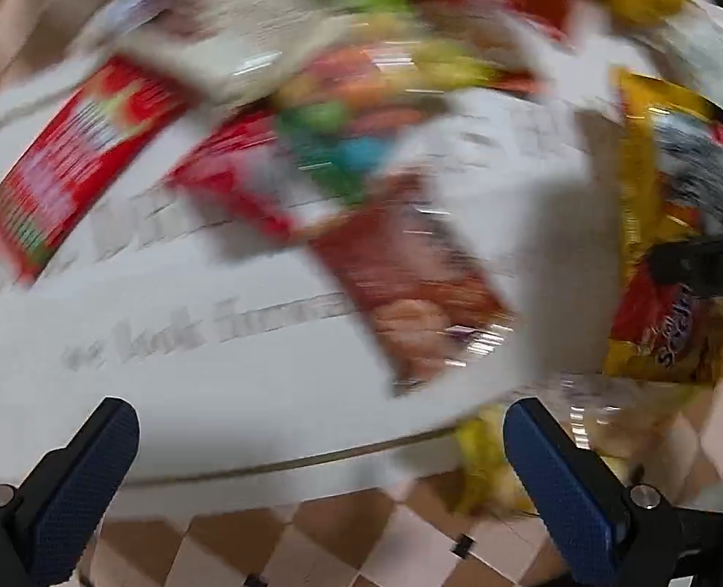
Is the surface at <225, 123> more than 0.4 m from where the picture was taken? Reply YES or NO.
NO
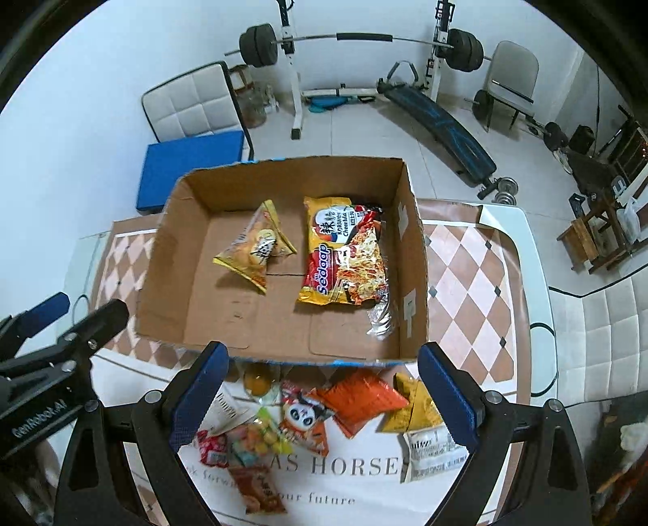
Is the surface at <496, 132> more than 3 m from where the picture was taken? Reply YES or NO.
NO
